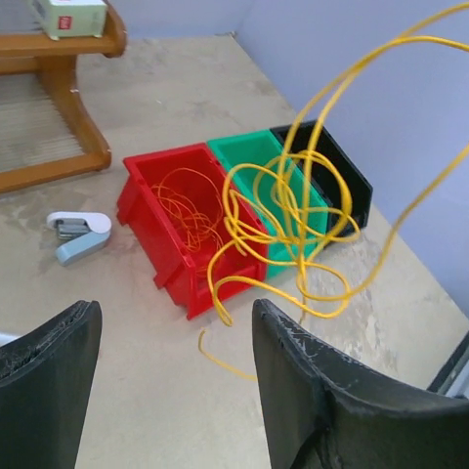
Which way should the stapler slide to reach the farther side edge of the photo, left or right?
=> right
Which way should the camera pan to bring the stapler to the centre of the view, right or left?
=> left
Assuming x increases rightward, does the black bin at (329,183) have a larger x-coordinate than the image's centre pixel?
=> yes
